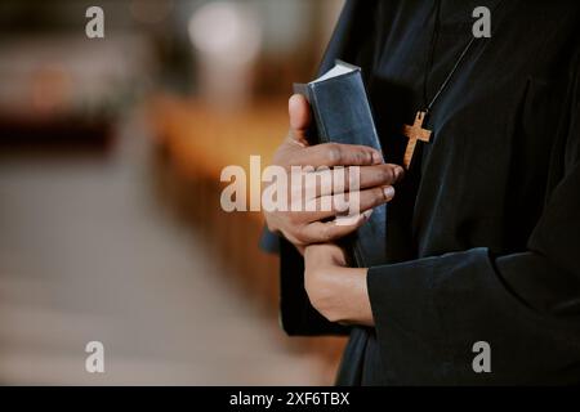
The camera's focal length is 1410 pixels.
pixel (455, 188) distance to camera = 3.8 ft
range to pixel (362, 142) = 4.0 ft
distance camera to the wooden cross pendant = 4.0 ft
